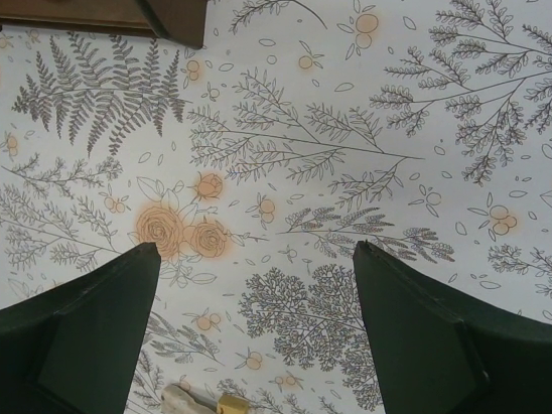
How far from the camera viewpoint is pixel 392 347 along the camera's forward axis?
0.11m

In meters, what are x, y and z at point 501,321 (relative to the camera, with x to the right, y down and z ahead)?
(0.043, 0.022, 0.077)

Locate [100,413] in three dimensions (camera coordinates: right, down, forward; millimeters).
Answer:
(-43, 50, 95)

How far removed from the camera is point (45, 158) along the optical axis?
1.032ft

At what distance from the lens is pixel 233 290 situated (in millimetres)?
292

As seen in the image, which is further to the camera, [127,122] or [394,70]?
[127,122]

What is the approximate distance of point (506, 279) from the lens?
0.24 m

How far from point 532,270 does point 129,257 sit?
0.756 feet

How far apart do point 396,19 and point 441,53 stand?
0.109 ft

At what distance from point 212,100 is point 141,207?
0.10m

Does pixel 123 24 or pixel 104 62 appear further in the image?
pixel 104 62

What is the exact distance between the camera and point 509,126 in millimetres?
228

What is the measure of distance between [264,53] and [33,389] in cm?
23.2

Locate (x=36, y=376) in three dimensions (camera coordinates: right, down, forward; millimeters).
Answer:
(-42, 30, 68)

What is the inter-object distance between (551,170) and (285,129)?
0.511ft

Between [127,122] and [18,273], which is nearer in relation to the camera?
[127,122]

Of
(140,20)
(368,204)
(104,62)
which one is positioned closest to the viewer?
(140,20)

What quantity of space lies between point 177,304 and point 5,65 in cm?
24.0

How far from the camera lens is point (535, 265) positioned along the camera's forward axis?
23.8 centimetres

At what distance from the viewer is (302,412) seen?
295mm

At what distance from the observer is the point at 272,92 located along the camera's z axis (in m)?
0.26

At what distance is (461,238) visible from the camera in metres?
0.25

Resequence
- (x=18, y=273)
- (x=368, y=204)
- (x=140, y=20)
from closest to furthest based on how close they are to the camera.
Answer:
(x=140, y=20)
(x=368, y=204)
(x=18, y=273)
